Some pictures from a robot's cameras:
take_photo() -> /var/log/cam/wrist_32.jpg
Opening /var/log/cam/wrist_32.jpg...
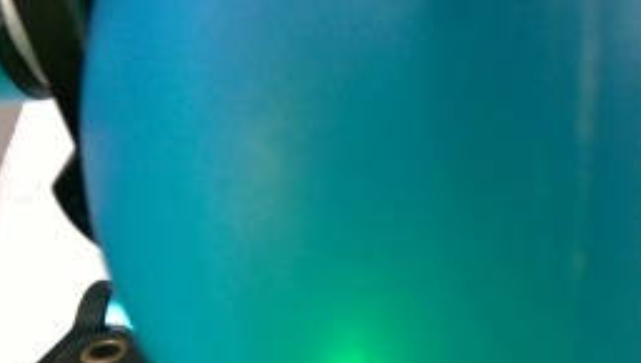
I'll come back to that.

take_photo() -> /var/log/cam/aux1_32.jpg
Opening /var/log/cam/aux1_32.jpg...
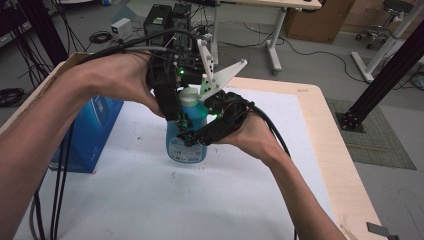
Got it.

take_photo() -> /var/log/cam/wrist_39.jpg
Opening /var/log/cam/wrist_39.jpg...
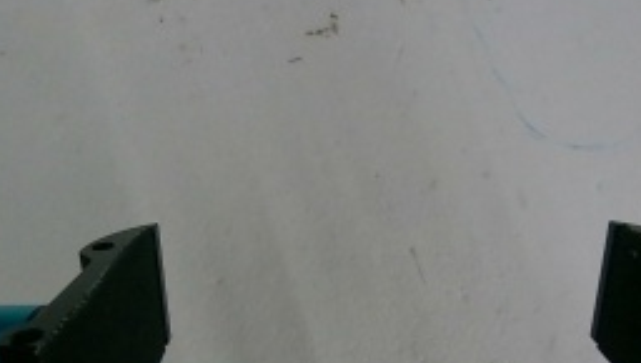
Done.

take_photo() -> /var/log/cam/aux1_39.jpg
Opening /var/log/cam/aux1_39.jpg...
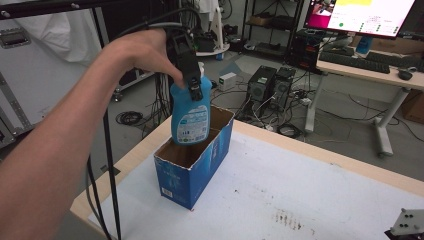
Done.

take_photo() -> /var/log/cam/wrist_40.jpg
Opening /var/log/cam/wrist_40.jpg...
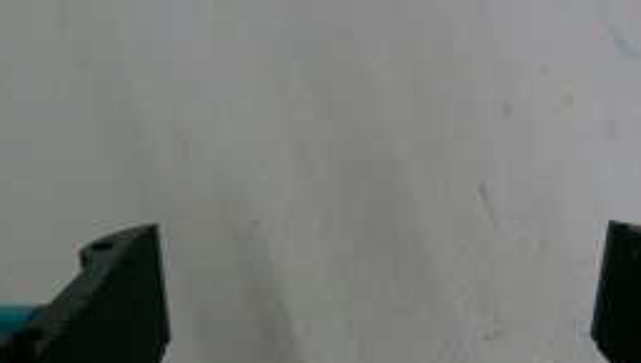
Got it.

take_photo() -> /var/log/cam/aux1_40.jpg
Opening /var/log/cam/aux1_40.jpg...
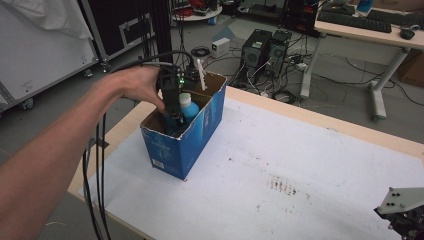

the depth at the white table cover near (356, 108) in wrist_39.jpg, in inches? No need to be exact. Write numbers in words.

Eight inches

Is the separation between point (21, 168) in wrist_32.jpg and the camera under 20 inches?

Yep

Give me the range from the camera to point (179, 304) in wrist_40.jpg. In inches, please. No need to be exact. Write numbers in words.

Six inches

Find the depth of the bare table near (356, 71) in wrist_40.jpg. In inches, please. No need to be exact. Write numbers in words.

Seven inches

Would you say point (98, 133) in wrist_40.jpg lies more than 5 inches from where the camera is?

Yep

